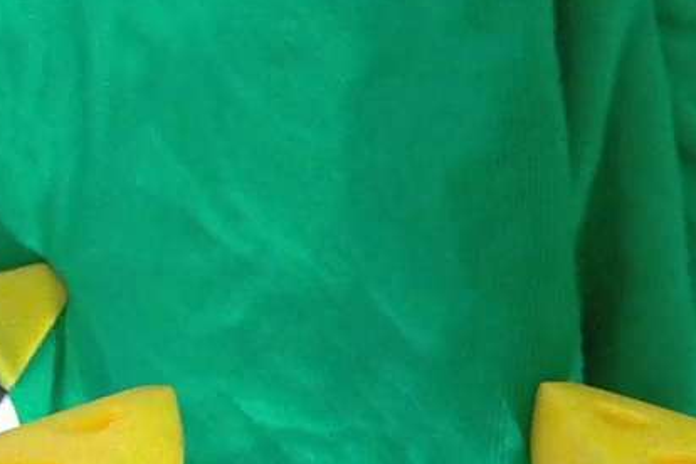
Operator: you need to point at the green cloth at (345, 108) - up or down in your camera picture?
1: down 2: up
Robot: 2
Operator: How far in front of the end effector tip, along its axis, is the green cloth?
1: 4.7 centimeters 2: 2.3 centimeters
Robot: 1
